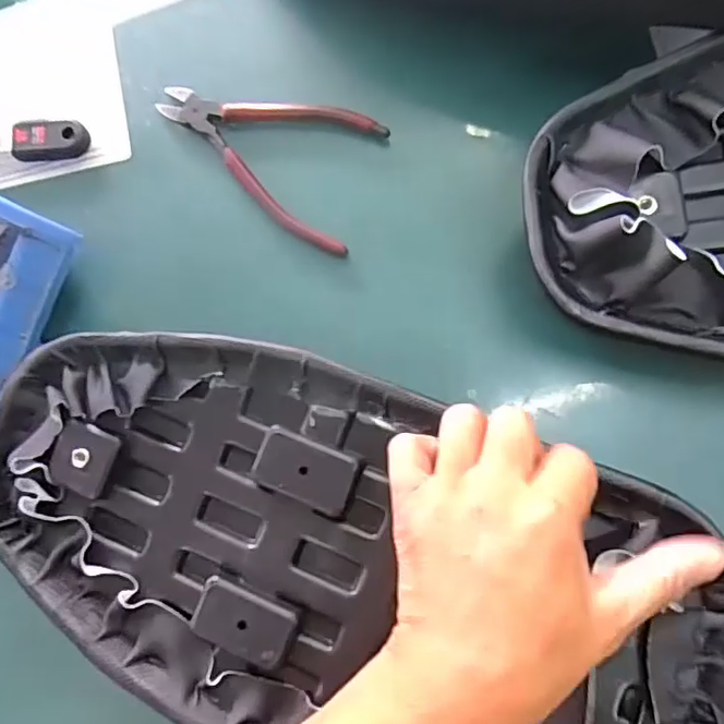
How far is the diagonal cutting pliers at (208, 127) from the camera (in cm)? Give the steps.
Opposite edges: (165, 89), (347, 255)
Actual size across the line of sight ≈ 16.0 cm
Size in pixels = sqrt((347 - 165)^2 + (255 - 89)^2) = 246 px
Focal length ≈ 620 px
Depth = focal length * actual size / size in pixels = 620 * 16.0 / 246 = 40.3 cm
